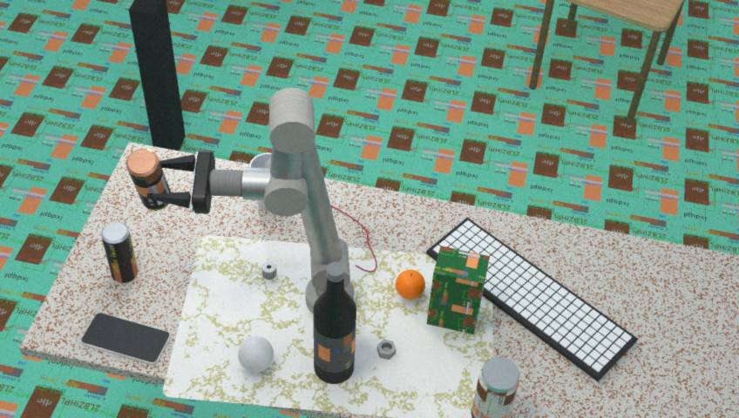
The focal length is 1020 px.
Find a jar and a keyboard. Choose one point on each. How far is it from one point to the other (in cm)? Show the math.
Jar: at (496, 389), depth: about 173.8 cm
Keyboard: at (542, 303), depth: about 201.8 cm
Offset in the image plane: about 17.5 cm
Depth offset = 201.8 - 173.8 = 28.0 cm
Straight-line distance = sqrt(offset in the image plane^2 + depth offset^2) = sqrt(17.5^2 + 28.0^2) = 33.0 cm
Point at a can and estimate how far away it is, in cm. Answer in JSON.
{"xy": [119, 252], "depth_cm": 196.1}
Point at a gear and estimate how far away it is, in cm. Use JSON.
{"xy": [268, 270], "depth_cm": 204.0}
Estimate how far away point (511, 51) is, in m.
3.975
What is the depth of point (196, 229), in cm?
213.7
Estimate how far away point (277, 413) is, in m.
2.898
